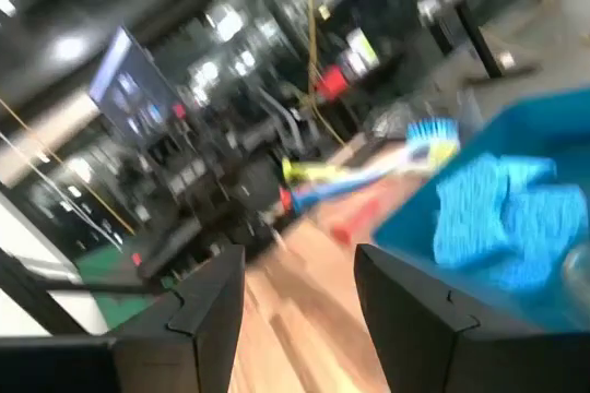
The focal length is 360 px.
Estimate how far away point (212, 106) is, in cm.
366.2
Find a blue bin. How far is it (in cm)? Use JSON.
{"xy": [556, 127], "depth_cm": 39.0}
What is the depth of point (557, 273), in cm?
25.3
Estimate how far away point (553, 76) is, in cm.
230.2
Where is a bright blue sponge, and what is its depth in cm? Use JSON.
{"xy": [472, 240], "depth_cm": 30.7}
